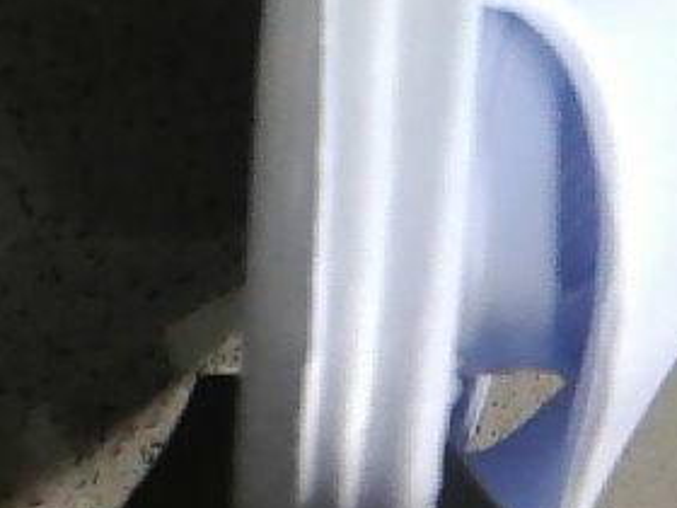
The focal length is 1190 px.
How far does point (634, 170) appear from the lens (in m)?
0.116

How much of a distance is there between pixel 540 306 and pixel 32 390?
0.069 meters

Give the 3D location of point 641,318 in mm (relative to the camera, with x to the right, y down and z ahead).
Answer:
(31, 6, 123)

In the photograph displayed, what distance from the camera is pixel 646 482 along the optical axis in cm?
42.6

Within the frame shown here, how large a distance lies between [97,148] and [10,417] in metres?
0.037

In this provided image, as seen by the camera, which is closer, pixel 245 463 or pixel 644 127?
pixel 245 463

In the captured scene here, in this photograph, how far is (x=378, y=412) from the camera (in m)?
0.083

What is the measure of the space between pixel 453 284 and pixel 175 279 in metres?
0.101

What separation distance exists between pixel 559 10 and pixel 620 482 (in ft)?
1.045

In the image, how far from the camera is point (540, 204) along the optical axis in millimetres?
124

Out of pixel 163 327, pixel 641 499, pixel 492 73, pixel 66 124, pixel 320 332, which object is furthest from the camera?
pixel 641 499

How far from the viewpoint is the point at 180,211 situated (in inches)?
7.02

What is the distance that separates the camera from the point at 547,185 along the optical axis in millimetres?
122

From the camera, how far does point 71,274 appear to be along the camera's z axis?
0.161m

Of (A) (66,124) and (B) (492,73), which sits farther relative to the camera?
(A) (66,124)

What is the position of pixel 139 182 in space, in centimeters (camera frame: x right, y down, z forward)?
(-2.8, -1.0, 16.9)

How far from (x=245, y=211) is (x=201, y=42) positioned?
0.100 feet

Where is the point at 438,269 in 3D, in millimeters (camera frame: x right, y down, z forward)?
(7, 1, 84)

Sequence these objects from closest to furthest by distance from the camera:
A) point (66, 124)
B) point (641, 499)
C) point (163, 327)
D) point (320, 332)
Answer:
1. point (320, 332)
2. point (66, 124)
3. point (163, 327)
4. point (641, 499)

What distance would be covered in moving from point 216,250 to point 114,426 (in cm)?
3.2

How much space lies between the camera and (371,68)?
0.083 meters

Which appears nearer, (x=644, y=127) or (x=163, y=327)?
(x=644, y=127)

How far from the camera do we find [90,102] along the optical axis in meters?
0.158
